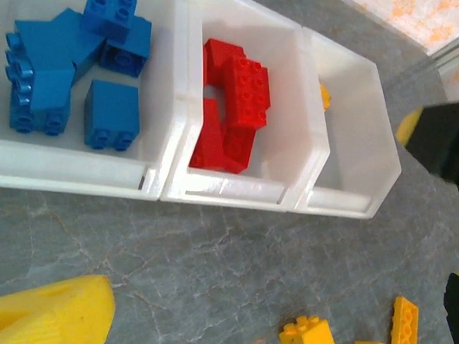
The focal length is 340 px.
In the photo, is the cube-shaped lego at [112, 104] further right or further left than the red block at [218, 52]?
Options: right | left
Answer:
left
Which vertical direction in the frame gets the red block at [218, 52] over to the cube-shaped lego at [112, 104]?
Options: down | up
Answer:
down
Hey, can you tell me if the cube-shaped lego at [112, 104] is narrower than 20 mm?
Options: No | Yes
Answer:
No
